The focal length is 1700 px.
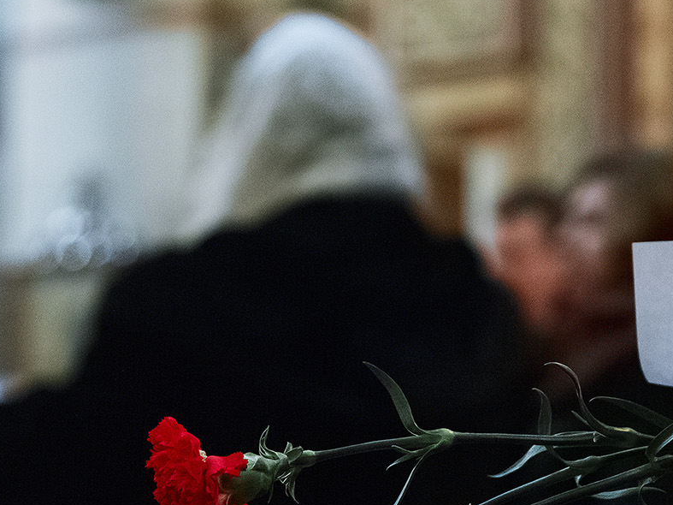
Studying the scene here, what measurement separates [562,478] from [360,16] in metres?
6.54

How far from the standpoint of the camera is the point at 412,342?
2.15m

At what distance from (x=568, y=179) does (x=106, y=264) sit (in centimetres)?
217

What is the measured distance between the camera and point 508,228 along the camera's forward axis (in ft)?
12.4

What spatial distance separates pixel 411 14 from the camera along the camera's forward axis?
6913mm

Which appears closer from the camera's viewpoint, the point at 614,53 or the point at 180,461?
the point at 180,461

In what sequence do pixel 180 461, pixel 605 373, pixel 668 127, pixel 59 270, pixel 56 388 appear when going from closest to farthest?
1. pixel 180 461
2. pixel 56 388
3. pixel 605 373
4. pixel 668 127
5. pixel 59 270

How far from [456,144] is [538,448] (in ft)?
19.8

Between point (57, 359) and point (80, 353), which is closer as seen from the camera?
point (80, 353)

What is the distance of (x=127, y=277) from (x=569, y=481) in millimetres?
1183

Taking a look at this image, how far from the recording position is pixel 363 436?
6.67ft

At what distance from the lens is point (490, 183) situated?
272 inches

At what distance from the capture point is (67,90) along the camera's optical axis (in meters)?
7.90

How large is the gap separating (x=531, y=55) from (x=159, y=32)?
1.84 m

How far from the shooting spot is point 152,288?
211cm

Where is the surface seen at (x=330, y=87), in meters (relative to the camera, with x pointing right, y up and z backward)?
(-0.01, 0.23, -2.35)

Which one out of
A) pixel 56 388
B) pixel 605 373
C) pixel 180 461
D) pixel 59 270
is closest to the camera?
pixel 180 461

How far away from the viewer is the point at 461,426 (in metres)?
2.14

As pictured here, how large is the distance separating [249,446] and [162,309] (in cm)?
26

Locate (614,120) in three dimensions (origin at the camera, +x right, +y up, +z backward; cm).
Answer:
(105, 50, -637)

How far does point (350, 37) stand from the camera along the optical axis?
2.49 meters

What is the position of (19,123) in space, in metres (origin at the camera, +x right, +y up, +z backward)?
(-1.51, 0.61, -8.10)

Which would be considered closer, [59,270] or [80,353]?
[80,353]
